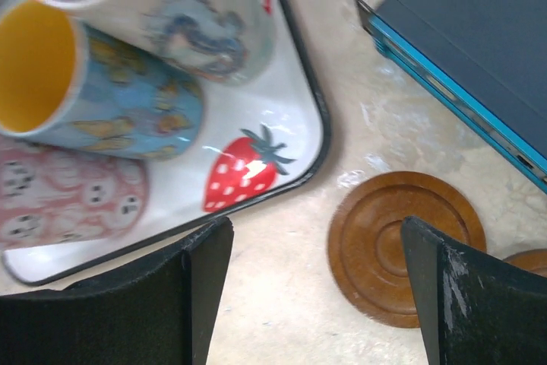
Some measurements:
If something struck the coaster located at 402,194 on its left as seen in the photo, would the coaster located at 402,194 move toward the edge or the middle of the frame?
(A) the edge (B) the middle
A
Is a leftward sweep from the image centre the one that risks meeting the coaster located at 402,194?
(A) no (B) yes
A
